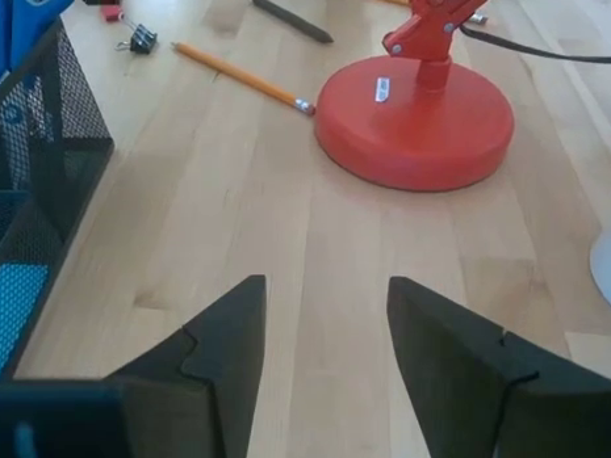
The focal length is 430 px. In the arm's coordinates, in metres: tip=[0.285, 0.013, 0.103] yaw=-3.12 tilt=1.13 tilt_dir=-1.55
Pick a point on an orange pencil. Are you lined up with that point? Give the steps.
Orange pencil: pixel (222, 66)
Where the gripper would land if lowered straight down: (312, 453)
Offset right in the image ≈ -0.070 m
Offset up in the image ≈ 0.331 m
Image right, in the arm's axes = (cos(yaw), sin(yaw)) = (cos(-3.12), sin(-3.12)) = (-1.000, -0.022)
Image up, in the arm's axes = (-sin(yaw), cos(yaw)) = (0.022, -1.000)
Move = offset right × image right + offset up × image up = -0.070 × (-1.000, -0.022) + 0.331 × (0.022, -1.000) = (0.077, -0.329) m
Goal = tip + move = (0.285, 0.013) + (0.077, -0.329) = (0.362, -0.316) m
Length of the move = √(0.077² + (-0.329)²) = 0.338 m
Lined up (within 0.02 m)? 0.338 ≥ 0.02, so no
